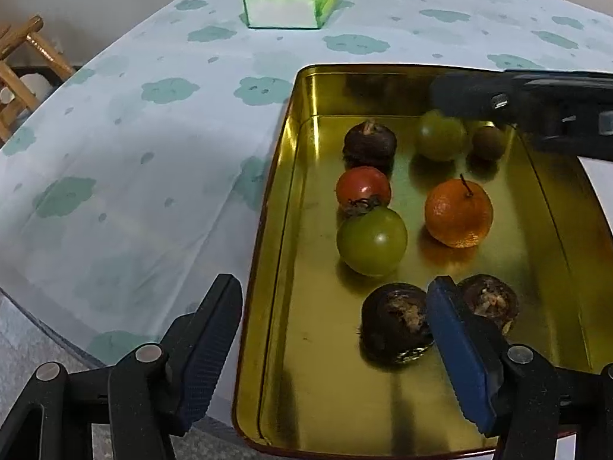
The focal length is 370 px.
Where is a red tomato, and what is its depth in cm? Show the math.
Position in the image: (362, 181)
Edges: (336, 186), (389, 185)
Span in pixels = √((389 − 336)² + (186 − 185)²) = 53 px
Real span ≈ 3.1 cm
Distance = focal length × real span ÷ span in pixels = 370 × 3.1 ÷ 53 = 21.6 cm
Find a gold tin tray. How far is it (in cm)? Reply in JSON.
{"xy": [309, 396], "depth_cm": 15.3}
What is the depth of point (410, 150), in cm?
25.8
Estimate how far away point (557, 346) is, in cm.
15.8
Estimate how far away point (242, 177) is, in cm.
25.0
